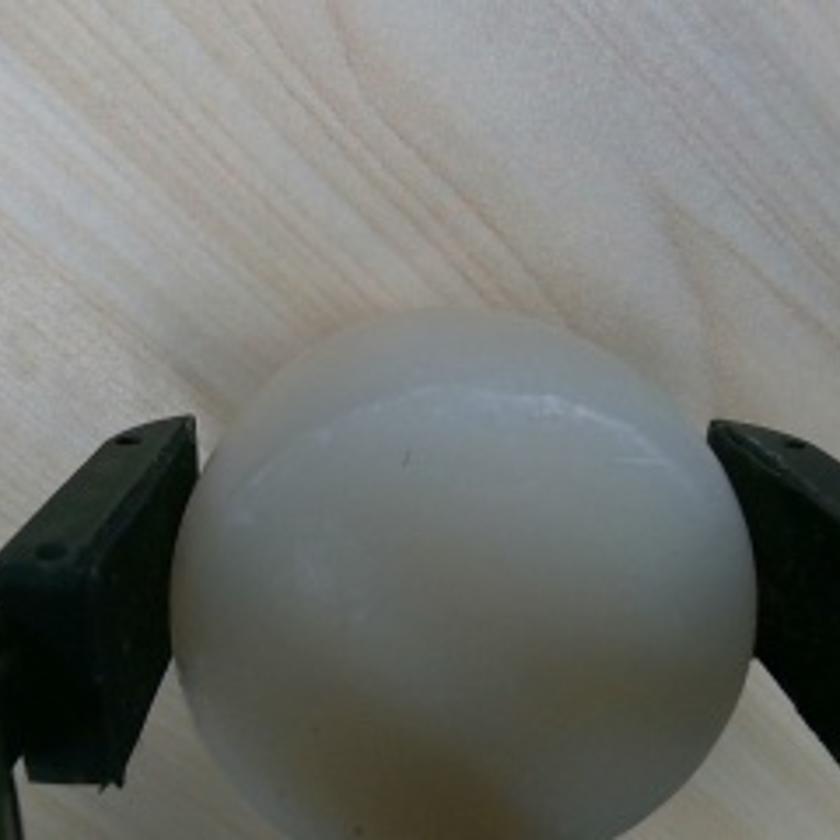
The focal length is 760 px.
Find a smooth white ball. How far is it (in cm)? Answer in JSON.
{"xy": [463, 579], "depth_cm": 7.6}
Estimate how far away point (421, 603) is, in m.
0.08
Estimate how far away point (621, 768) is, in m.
0.08
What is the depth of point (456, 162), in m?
0.12
